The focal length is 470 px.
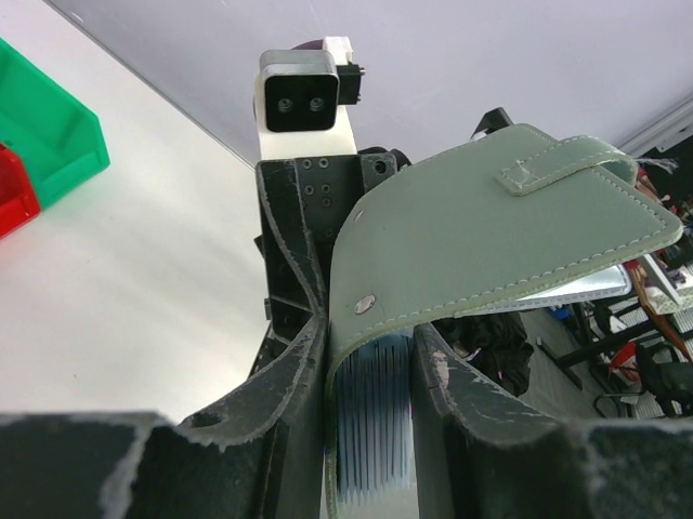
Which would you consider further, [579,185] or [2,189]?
[2,189]

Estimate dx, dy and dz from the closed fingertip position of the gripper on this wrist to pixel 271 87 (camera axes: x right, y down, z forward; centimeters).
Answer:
(-4.8, -11.2, 10.5)

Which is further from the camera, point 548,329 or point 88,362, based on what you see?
point 548,329

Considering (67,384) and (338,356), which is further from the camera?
(67,384)

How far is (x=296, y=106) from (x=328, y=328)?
6.88 inches

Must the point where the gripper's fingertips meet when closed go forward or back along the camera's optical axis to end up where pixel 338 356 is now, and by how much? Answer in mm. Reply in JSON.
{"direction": "back", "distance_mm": 27}

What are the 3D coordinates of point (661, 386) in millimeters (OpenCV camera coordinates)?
(2470, 1000, 3498)

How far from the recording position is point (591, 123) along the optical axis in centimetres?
77.8

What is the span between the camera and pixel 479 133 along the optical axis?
511mm

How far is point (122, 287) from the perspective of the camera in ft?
1.876

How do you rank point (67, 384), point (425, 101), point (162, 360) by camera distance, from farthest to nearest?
point (425, 101)
point (162, 360)
point (67, 384)

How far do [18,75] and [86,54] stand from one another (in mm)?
203

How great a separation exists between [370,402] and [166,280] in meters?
0.542

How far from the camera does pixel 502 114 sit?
18.54 inches

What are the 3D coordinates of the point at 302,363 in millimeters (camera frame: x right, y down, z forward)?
(-9, 22, 100)

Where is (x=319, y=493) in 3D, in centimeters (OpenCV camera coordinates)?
(-0.6, 5.2, 10.4)

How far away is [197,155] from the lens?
2.571 ft

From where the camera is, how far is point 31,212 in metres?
0.514

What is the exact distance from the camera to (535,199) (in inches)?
4.96

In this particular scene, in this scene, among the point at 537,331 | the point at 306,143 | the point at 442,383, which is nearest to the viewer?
the point at 442,383

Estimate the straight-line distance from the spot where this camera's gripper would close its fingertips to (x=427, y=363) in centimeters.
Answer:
5.1

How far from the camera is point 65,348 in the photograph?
1.621ft

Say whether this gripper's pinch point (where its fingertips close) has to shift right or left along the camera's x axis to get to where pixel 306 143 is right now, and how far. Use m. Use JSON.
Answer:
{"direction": "left", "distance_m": 0.031}

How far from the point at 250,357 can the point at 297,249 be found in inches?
17.26

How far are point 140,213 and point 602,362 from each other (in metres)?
4.396

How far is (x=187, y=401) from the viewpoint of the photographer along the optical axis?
549mm

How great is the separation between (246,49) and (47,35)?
11.25 inches
